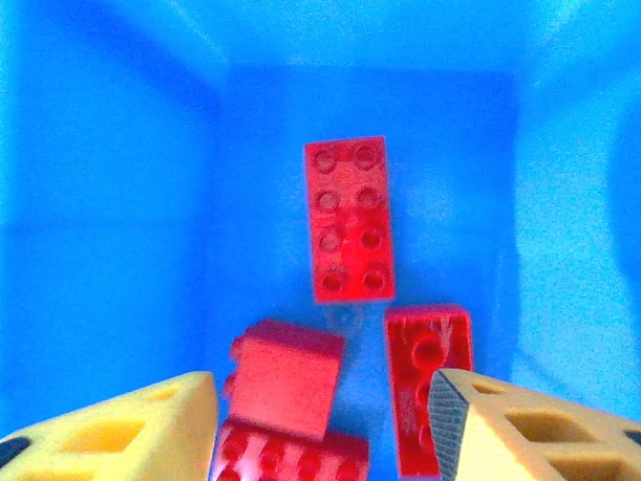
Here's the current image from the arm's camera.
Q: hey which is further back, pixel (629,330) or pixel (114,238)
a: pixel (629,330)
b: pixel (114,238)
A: b
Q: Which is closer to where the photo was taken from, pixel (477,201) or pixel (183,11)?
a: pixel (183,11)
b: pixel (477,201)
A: a
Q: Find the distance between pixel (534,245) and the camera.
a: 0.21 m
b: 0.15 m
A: b
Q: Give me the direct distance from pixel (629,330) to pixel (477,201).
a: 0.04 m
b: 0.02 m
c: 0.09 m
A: c
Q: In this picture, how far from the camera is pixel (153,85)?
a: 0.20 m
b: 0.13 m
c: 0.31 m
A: b
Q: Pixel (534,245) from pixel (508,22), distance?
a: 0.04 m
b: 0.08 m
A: b
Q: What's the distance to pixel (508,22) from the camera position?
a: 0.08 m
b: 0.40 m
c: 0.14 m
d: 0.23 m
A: c
